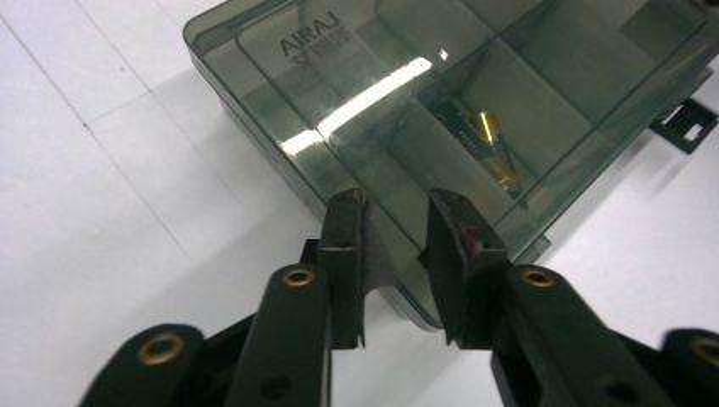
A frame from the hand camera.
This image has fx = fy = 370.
What's the spatial distance between the surface at column 38, row 336 and the surface at column 44, row 273?
=> About 2.2 cm.
How far away from the viewer does the surface at column 251, row 306 sit?
=> About 14.3 cm.
I wonder if the surface at column 331, row 226 is further away from the camera than the surface at column 199, row 282. Return a boolean.
=> False
What's the distance to the surface at column 44, row 273 from the camera position?
=> About 13.7 cm.
Camera distance of the surface at column 44, row 290?
=> About 13.5 cm.
What's the camera depth reading for the surface at column 38, row 336?
=> About 13.0 cm.
What's the range from the camera to the surface at column 156, row 309?
=> About 13.8 cm.
Quick check: how far is the surface at column 156, row 309 from the surface at column 251, row 306?
=> About 3.5 cm.
